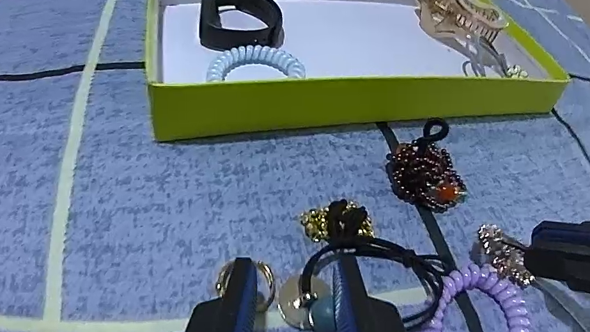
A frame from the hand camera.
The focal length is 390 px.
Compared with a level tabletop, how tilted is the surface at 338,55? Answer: 1 degree
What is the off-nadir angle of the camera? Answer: 41 degrees
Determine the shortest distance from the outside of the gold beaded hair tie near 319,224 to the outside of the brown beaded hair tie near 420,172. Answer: 0.027 m
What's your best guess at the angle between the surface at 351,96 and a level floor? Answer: 90 degrees
